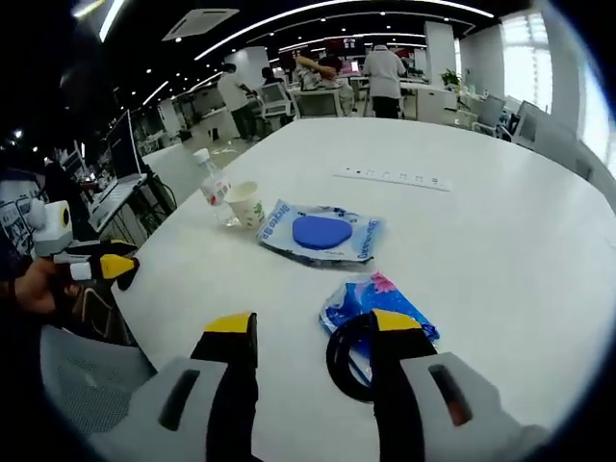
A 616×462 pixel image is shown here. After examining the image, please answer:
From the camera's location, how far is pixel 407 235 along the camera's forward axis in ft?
1.045

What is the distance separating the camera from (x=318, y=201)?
431mm

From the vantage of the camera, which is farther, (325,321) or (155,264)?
(155,264)

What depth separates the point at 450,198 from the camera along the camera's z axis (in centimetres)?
36.4

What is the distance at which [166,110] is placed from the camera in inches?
162.65

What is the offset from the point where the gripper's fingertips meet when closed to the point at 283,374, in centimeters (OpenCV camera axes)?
(-4.4, 12.0, 6.9)

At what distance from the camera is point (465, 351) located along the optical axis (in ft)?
0.529

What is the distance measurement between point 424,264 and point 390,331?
235 millimetres

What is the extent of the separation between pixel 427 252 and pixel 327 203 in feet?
0.729

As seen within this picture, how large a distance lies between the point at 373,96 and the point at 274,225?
2555 mm

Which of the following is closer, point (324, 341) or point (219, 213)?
point (324, 341)

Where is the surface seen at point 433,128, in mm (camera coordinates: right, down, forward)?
(539, -438, 699)

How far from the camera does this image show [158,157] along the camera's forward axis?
1480 mm

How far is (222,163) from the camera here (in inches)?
118.05

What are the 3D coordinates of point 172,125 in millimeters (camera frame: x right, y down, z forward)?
(-4075, -3026, 4431)

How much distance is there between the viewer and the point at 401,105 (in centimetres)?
219.4

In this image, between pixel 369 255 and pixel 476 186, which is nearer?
pixel 369 255

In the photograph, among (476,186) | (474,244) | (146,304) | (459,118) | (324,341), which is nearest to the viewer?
(324,341)

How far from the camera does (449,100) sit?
2.296m

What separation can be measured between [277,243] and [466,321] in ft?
1.058

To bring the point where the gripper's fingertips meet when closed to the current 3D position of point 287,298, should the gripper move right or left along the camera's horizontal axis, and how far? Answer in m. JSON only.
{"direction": "left", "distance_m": 0.045}

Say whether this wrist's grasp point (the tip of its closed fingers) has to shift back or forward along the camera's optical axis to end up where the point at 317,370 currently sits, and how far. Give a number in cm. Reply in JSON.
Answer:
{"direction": "forward", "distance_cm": 6.9}

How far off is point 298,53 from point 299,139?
3.042m

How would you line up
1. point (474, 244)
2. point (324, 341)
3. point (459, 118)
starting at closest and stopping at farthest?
point (324, 341) → point (474, 244) → point (459, 118)

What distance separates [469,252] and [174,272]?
21.93 inches

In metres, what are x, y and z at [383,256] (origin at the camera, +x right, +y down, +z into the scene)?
(0.112, 0.044, 0.299)

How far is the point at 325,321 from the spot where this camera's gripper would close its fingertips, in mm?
121
